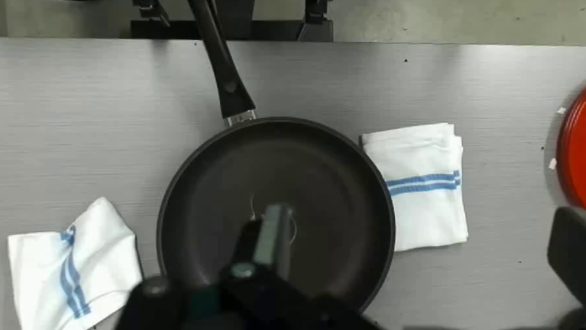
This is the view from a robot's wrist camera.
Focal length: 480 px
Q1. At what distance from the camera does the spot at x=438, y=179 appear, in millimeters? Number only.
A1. 680

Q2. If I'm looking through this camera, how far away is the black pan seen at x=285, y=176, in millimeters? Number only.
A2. 669

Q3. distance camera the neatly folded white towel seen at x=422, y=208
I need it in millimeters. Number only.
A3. 681

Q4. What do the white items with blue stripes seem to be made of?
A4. Cloth

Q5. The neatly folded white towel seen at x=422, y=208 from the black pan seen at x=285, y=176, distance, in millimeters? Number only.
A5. 203

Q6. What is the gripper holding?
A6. The gripper doesn't appear to be holding anything.

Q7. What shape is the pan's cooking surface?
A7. The pan's cooking surface is round.

